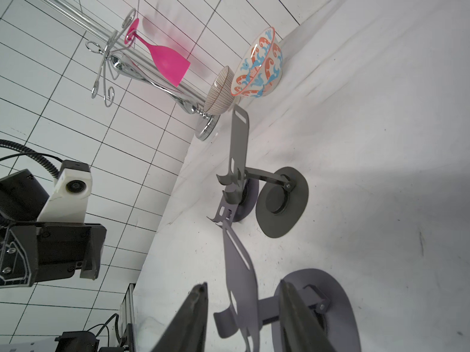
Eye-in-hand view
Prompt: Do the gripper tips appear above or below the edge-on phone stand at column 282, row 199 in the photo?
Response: below

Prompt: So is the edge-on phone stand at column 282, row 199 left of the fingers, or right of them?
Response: right

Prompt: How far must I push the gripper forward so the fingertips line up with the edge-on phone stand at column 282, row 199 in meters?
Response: 0.144

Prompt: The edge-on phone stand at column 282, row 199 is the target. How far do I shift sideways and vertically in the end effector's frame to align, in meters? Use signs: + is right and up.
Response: 0.048, -0.039

